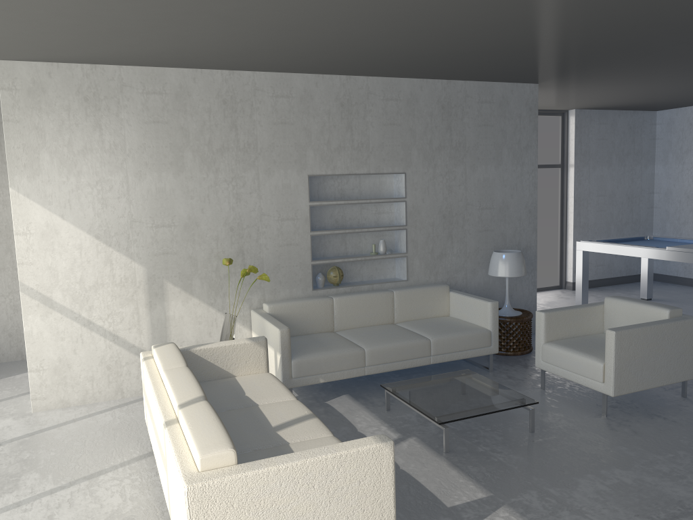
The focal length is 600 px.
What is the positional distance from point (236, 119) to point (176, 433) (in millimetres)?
2939

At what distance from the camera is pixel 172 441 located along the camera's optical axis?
2.39m

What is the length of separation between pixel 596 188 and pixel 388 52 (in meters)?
5.32

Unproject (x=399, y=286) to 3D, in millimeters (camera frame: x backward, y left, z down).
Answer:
(-5496, -487, 239)

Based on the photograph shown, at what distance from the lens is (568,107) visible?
7.92m

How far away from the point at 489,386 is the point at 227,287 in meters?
2.19

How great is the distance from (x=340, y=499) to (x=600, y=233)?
7.40 metres

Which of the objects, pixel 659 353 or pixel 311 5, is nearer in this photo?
pixel 311 5

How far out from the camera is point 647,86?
6.27 metres

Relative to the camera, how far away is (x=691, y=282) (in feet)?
27.8

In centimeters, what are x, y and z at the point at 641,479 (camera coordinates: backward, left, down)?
(-315, -154, 115)

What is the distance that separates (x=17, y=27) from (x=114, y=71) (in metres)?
1.08

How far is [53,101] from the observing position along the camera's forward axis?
13.9 feet

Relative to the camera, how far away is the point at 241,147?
480 centimetres

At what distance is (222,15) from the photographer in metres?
3.22

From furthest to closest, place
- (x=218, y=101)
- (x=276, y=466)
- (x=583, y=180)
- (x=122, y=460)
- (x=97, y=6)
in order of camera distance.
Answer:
(x=583, y=180) > (x=218, y=101) > (x=122, y=460) > (x=97, y=6) > (x=276, y=466)

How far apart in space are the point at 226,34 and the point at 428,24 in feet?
3.95

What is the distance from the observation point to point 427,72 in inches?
200

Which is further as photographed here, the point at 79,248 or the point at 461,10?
the point at 79,248

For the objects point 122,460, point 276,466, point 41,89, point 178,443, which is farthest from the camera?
point 41,89

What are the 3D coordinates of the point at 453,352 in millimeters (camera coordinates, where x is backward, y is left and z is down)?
(-4787, -856, 737)

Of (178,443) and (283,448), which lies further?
(283,448)

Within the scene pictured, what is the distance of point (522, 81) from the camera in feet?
18.7
